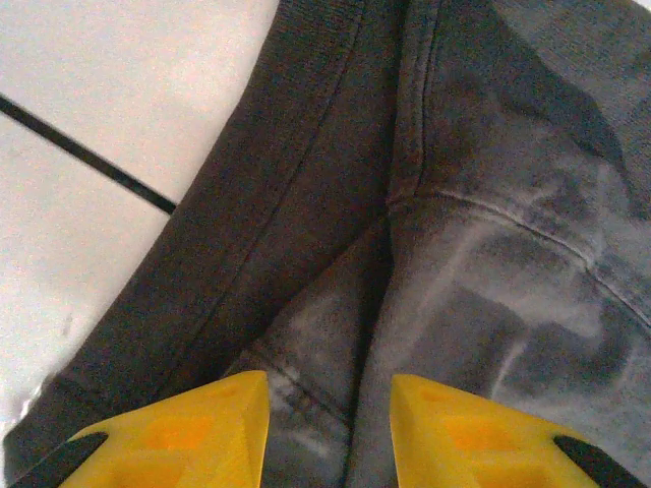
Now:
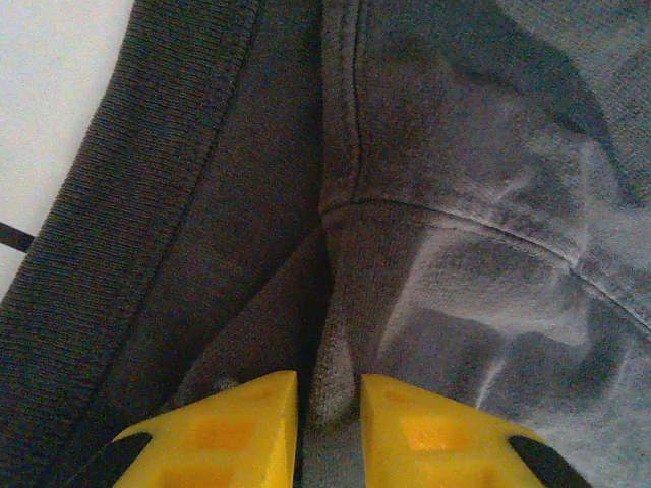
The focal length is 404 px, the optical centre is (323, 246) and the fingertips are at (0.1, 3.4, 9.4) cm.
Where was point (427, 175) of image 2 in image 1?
[475, 178]
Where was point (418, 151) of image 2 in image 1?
[469, 159]
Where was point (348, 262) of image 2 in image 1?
[406, 242]
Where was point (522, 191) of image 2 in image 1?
[548, 198]
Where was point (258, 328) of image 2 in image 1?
[330, 289]
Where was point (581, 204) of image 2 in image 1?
[597, 213]
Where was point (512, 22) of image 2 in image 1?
[547, 68]
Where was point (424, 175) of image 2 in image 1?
[473, 177]
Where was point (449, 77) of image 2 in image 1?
[496, 106]
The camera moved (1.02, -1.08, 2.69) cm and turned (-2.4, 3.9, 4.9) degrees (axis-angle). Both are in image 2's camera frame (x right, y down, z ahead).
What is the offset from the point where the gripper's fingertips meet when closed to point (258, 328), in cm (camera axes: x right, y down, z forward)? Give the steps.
Match in image 1: (330, 289)
Lens distortion: small
Without the rotation = (330, 289) rotated by (2.4, -3.9, -4.9) degrees = (305, 272)
Shift in y = 272 - 328 = -56 px
Pixels from centre = 272 - 246 = 26 px
Depth = (focal length · move down - pixels from centre · move ahead) / shift = (404 · (-1.08) - 26 · 2.69) / (-56) = (-436.32 - 69.94) / (-56) = -506.26 / (-56) = 9.0 cm
Right of the camera = (x - centre x) · depth / focal length = (258 - 323) · 9.0 / 404 = -1.4 cm
Down from the camera = (y - centre y) · depth / focal length = (328 - 246) · 9.0 / 404 = 1.8 cm
From the fingertips = (right, down, depth) - fingertips = (-1.4, 1.8, 9.0) - (0.1, 3.4, 9.4) = (-1.5, -1.6, -0.4) cm
Would the fingertips close on that exact spot? maybe
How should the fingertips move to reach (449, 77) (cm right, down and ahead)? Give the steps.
Match in image 1: (496, 106)
Lens distortion: small
Without the rotation = (496, 106) rotated by (2.4, -3.9, -4.9) degrees = (454, 78)
Shift in x = 454 - 449 = 5 px, too small to triangulate
Depth ≈ 9.8 cm
Right of the camera = (x - centre x) · depth / focal length = (449 - 323) · 9.8 / 404 = 3.1 cm
Down from the camera = (y - centre y) · depth / focal length = (77 - 246) · 9.8 / 404 = -4.1 cm
From the fingertips = (right, down, depth) - fingertips = (3.1, -4.1, 9.8) - (0.1, 3.4, 9.4) = (3.0, -7.5, 0.4) cm
Would the fingertips close on that exact spot? no
